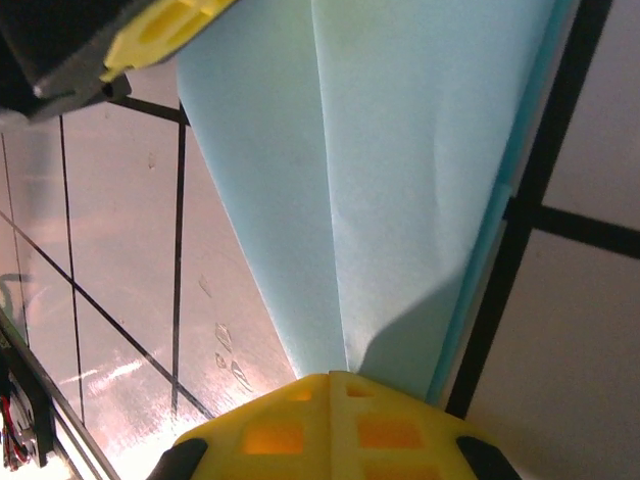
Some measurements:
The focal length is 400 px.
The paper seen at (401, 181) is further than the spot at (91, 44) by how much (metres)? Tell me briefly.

Around 0.022 m deeper.

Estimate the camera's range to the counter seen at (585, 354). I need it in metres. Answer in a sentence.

It's roughly 0.063 m from the lens.

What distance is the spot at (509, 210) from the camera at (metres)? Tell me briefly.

0.067 m from the camera.

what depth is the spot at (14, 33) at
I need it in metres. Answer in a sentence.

I'd estimate 0.049 m.

